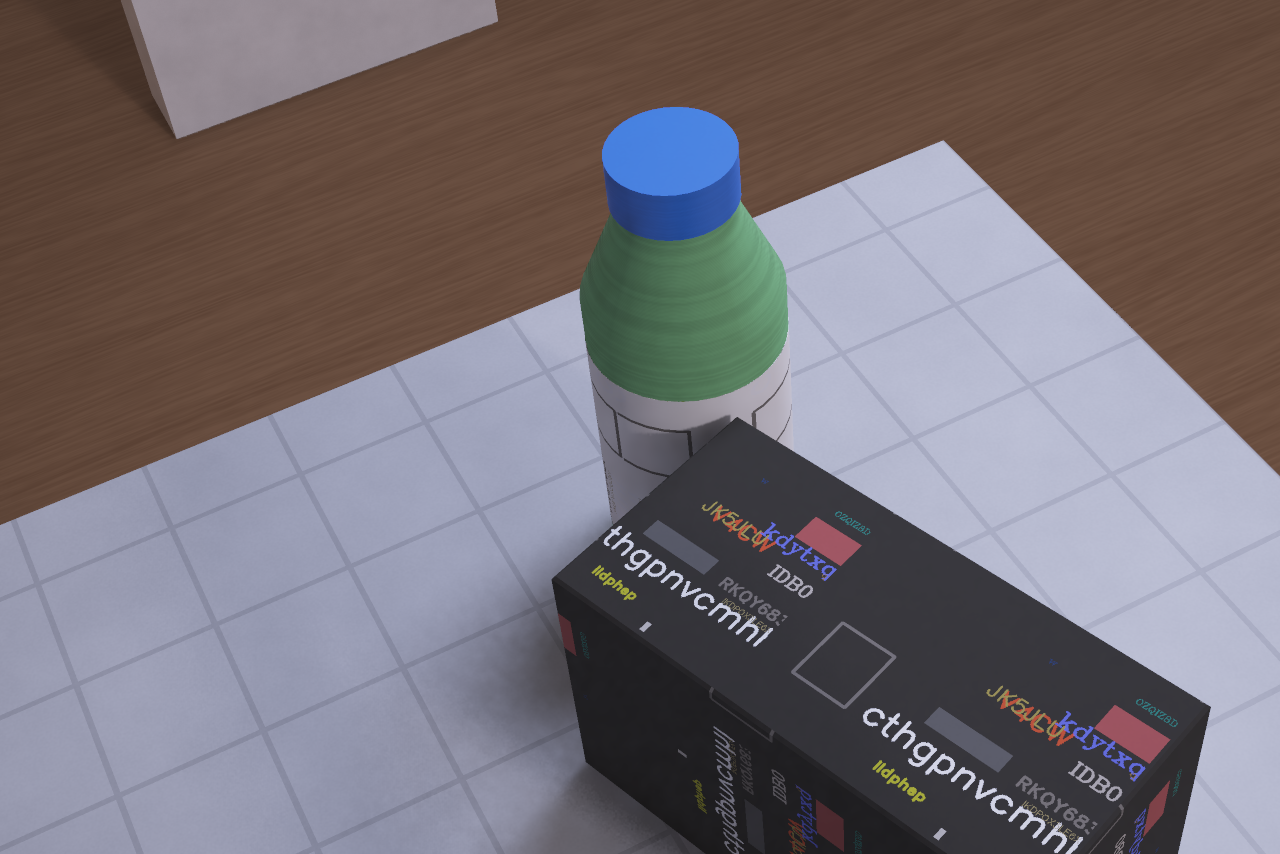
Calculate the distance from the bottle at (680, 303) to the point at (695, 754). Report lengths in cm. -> I'd say 10.0 cm.
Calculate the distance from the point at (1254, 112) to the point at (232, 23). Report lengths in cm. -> I'd say 85.6 cm.
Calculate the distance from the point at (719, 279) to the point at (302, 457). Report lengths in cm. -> I'd say 17.3 cm.
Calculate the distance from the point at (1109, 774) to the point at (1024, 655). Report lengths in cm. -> I'd say 3.2 cm.
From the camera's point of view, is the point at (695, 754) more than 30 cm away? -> yes
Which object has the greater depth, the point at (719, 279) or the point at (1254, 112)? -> The point at (1254, 112).
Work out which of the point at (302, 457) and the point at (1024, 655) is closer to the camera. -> It's the point at (1024, 655).
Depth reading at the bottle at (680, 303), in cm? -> 44.5 cm.
